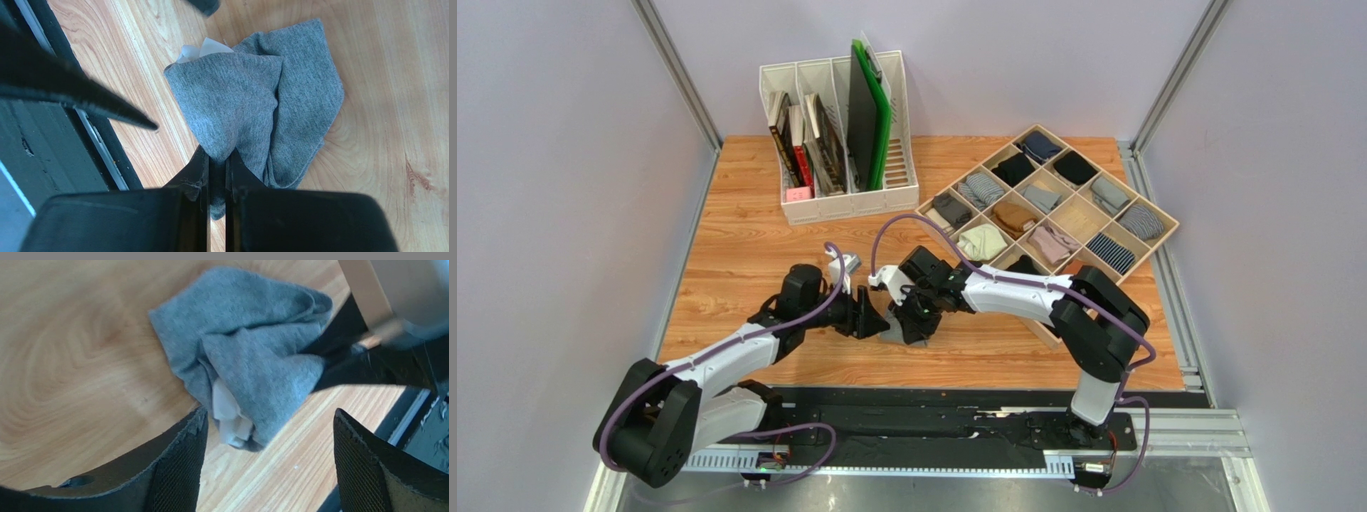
Judging by eye, the underwear seen at (245, 349) is 0.176 metres from the camera.
Comparing how far the point at (392, 412) and the point at (155, 361) are from the camera, the nearer is the point at (155, 361).
The depth of the point at (302, 508) is 0.239 metres.
